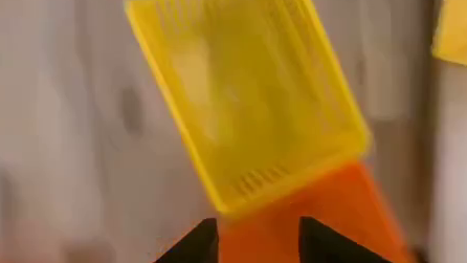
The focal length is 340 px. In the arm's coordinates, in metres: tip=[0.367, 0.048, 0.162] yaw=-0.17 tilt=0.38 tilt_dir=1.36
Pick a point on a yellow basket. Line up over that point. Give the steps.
Yellow basket: pixel (234, 40)
Where the gripper would land: (237, 202)
Gap right in the picture ≈ -0.003 m
Gap up in the picture ≈ 0.130 m
Picture right, in the arm's axes = (cos(yaw), sin(yaw)) = (cos(-0.17), sin(-0.17)) = (0.986, -0.169)
Picture up, in the arm's axes = (-sin(yaw), cos(yaw)) = (0.169, 0.986)
Move = gap right * picture right + gap up * picture up = -0.003 * (0.986, -0.169) + 0.130 * (0.169, 0.986) = (0.019, 0.129) m
Target = tip + move = (0.367, 0.048) + (0.019, 0.129) = (0.386, 0.177) m
Distance to move = sqrt(0.019^2 + 0.129^2) = 0.130 m
Lined up to begin with (within 0.02 m)? 0.130 >= 0.02, so no
